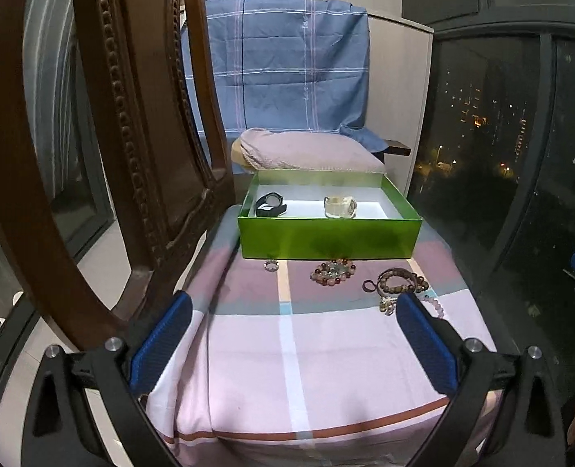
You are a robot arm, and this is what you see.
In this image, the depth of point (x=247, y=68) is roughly 946 millimeters.
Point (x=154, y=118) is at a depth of 215 millimeters.
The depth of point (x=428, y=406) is 180 millimeters.
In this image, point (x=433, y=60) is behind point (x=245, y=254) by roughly 540 millimeters.
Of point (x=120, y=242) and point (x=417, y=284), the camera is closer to point (x=417, y=284).
